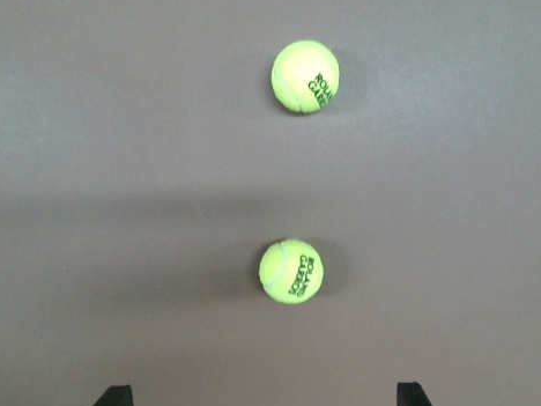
The distance from the camera to the surface at 475,361 is 0.512 metres.
Going straight from the surface at 391,23 to the surface at 346,119 covers 0.108 metres.
The distance between the lens and the surface at 346,119 is 0.488 metres.
Along the camera's viewing axis, the surface at 474,118 is 0.475 metres out.
In the real scene, the surface at 339,191 and the surface at 475,361 are separated by 0.264 metres, point to point.
Looking through the camera, the surface at 339,191 is about 0.499 metres away.
